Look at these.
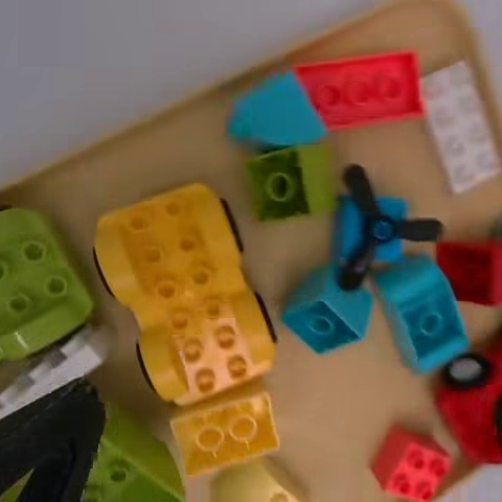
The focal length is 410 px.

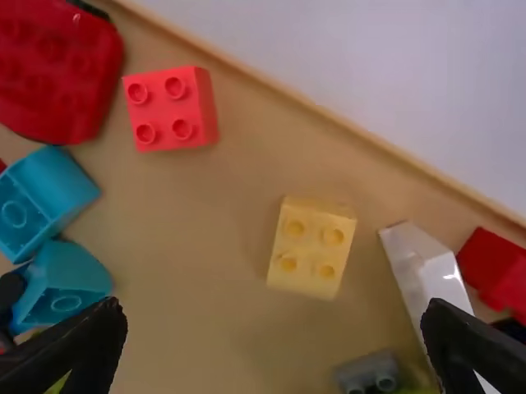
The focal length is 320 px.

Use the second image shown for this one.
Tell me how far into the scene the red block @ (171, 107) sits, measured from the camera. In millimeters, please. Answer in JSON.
{"value_mm": 132}
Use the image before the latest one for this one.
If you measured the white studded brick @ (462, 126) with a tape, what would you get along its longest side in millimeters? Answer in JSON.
{"value_mm": 66}
